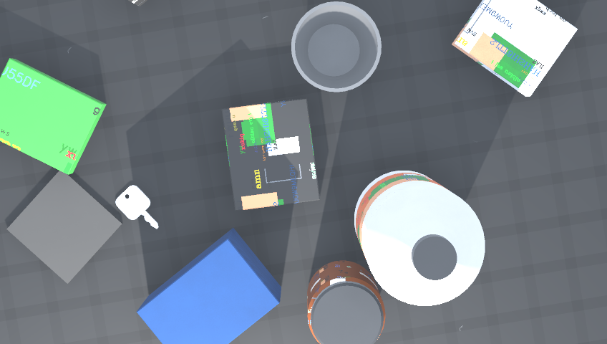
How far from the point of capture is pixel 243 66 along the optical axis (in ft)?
4.278

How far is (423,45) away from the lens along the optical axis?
130.3cm

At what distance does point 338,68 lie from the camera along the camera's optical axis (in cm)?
130.0

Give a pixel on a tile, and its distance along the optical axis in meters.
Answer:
[64,226], 1.305 meters

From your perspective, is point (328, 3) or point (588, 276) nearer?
point (328, 3)

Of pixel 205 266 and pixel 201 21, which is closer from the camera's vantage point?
pixel 205 266

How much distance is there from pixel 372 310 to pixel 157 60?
1.015ft

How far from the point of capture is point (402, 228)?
104.3 centimetres

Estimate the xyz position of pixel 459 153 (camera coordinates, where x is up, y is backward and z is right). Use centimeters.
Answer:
(1.6, -130.8, 13.9)

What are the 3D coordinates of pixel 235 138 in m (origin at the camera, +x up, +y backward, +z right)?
(0.029, -1.278, -0.059)

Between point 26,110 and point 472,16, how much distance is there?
1.307ft

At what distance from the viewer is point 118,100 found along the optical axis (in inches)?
51.39

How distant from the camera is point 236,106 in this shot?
1.306 meters

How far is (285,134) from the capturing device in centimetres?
127.8

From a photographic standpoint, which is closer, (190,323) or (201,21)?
(190,323)

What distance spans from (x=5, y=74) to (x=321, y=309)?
0.352 m

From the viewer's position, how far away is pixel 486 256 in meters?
1.313

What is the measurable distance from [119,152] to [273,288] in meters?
0.190
